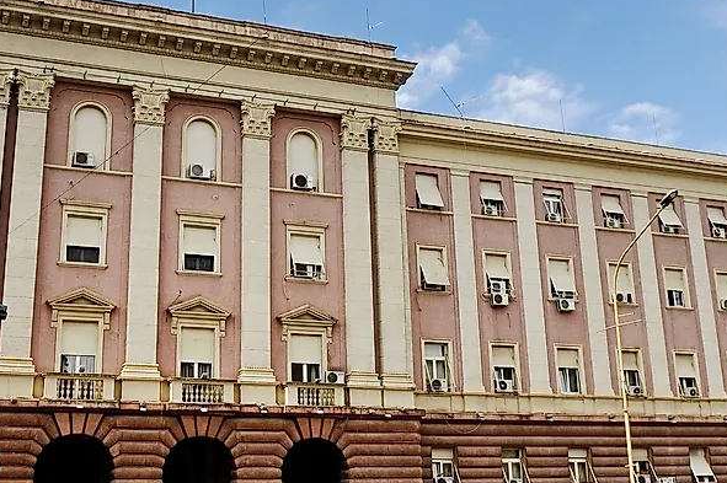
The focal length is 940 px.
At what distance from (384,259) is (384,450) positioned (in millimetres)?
6566

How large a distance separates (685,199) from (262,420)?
21.4m

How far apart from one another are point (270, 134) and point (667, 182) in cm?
1774

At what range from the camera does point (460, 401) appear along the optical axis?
33.3 metres

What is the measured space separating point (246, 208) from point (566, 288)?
522 inches

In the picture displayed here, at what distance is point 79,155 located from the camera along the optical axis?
29.6 metres

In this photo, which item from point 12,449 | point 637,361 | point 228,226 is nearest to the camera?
point 12,449

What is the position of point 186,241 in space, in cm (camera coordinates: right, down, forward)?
(-577, 0, 3013)

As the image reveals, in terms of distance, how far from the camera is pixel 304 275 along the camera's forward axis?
31417mm

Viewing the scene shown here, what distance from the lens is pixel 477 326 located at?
34.5 meters

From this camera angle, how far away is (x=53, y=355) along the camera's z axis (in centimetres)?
2736

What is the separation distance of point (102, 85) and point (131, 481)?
1275cm

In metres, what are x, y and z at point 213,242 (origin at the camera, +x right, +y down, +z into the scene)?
(-4.94, 0.04, 30.52)

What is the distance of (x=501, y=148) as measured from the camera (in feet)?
121

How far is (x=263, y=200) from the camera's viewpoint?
31.4 metres

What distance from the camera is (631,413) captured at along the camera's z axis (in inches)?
1410

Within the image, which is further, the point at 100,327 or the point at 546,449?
the point at 546,449

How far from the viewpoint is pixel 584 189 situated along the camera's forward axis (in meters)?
38.3

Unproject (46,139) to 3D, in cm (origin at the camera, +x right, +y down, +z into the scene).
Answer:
(-1008, -325, 2901)

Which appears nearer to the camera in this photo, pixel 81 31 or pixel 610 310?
pixel 81 31

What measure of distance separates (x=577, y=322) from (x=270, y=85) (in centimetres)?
1468

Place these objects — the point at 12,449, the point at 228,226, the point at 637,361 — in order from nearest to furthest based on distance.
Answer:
the point at 12,449, the point at 228,226, the point at 637,361
